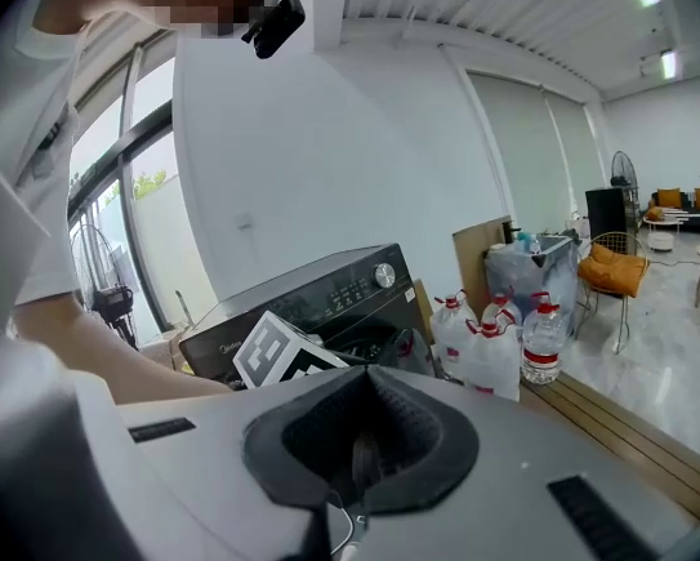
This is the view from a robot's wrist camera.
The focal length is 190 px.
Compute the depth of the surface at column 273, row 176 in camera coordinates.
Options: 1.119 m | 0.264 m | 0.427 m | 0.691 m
1.119 m
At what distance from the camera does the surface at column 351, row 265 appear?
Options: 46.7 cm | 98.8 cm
46.7 cm
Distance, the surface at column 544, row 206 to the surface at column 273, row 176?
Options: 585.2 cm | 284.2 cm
284.2 cm
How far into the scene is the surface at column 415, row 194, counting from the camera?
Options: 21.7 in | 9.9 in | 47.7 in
47.7 in
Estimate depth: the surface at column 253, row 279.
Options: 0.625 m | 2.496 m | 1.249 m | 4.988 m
1.249 m
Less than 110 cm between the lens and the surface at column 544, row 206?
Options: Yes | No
No
